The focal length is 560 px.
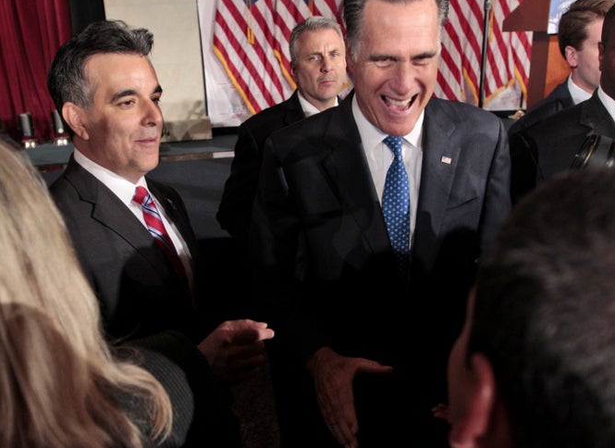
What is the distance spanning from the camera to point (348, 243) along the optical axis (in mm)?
1534

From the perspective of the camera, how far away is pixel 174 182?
16.6 feet

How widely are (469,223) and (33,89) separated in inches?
309

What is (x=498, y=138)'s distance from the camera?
5.37 feet

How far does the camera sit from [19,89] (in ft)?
26.2

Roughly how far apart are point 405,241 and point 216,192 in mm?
3313

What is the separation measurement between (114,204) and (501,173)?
116 cm

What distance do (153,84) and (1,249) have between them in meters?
1.28

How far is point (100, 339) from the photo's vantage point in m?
0.91

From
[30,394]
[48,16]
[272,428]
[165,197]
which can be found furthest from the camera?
[48,16]

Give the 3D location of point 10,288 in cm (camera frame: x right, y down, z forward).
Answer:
(-41, 9, 81)

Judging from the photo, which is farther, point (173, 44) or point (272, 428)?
point (173, 44)

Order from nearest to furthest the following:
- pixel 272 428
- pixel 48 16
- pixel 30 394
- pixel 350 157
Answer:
pixel 30 394
pixel 350 157
pixel 272 428
pixel 48 16

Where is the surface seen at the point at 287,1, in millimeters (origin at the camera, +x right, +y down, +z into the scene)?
(-264, -3164, 8222)

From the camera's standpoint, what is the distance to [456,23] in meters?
8.48

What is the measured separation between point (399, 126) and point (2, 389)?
44.3 inches

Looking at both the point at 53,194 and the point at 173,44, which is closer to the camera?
the point at 53,194

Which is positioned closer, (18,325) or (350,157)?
(18,325)

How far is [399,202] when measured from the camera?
5.10 feet

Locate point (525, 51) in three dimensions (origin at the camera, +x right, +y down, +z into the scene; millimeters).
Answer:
(3476, -2739, 8720)

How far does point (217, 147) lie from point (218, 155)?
4.20 ft

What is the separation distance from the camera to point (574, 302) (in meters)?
0.45

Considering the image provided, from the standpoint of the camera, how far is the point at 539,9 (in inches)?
186
